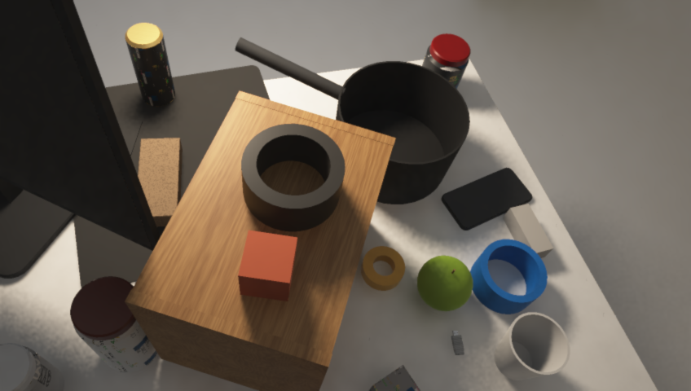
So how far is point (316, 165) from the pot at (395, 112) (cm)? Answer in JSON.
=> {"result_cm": 37.5}
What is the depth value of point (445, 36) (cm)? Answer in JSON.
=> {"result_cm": 90.3}
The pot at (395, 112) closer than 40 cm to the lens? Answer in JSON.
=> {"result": false}
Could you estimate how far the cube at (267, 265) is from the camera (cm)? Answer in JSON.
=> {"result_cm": 48.0}
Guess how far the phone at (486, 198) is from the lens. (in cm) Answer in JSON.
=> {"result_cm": 85.1}
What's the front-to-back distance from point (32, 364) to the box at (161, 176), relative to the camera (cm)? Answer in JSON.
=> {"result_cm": 21.8}
